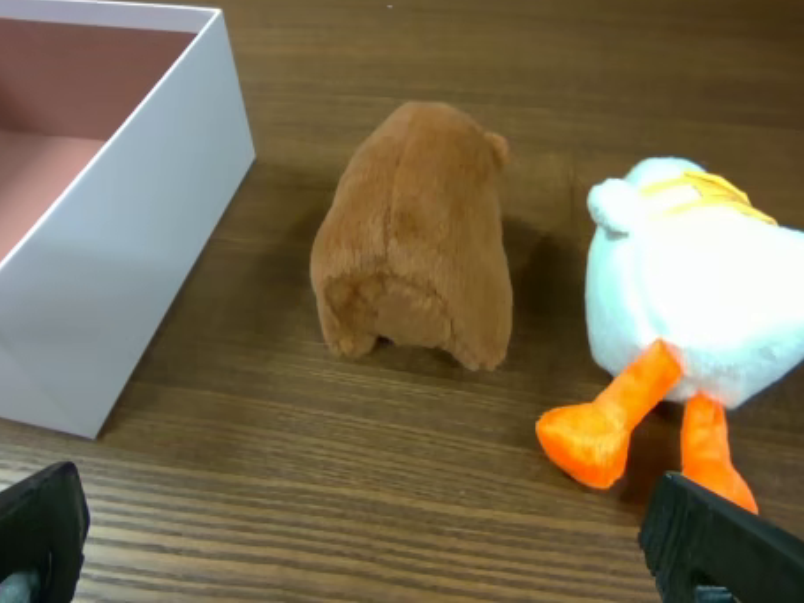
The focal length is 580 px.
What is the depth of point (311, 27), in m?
0.465
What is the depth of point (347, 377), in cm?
25.3
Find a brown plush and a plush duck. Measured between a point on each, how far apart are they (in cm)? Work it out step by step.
Brown plush: at (409, 273), depth ≈ 20.5 cm
Plush duck: at (723, 290), depth ≈ 19.4 cm
Gap across the image ≈ 10.7 cm
Depth gap = 20.5 − 19.4 = 1.1 cm
Distance = √(gap across the image² + depth gap²) = √(10.7² + 1.1²) = 10.8 cm
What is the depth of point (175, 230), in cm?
27.1
